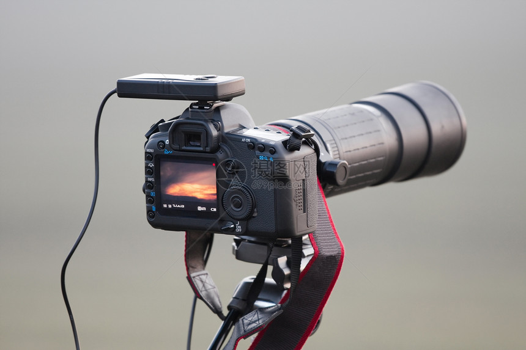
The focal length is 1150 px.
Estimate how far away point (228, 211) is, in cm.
98.9
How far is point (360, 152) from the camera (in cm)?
117.9
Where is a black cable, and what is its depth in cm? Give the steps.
Location: (86, 222)
Edge pixels: (75, 347), (108, 92)
Apparent size = √((108 − 75)² + (347 − 92)²) = 257 px
Actual size ≈ 22.9 cm
Distance = focal length × actual size ÷ apparent size = 1150 × 22.9 ÷ 257 = 102.5 cm
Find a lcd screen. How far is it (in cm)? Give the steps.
Location: (188, 187)
Edge pixels: (159, 160), (216, 214)
Apparent size = √((216 − 159)² + (214 − 160)²) = 79 px
Actual size ≈ 6.8 cm
Distance = focal length × actual size ÷ apparent size = 1150 × 6.8 ÷ 79 = 99.0 cm
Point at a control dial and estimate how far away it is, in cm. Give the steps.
Location: (238, 201)
Edge pixels: (233, 183), (243, 219)
Apparent size = √((243 − 233)² + (219 − 183)²) = 37 px
Actual size ≈ 3.2 cm
Distance = focal length × actual size ÷ apparent size = 1150 × 3.2 ÷ 37 = 99.5 cm
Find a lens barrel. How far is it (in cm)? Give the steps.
Location: (386, 137)
Edge pixels: (269, 124), (465, 122)
Apparent size = √((465 − 269)² + (124 − 122)²) = 196 px
Actual size ≈ 21.4 cm
Distance = focal length × actual size ÷ apparent size = 1150 × 21.4 ÷ 196 = 125.6 cm
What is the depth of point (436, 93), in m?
1.350
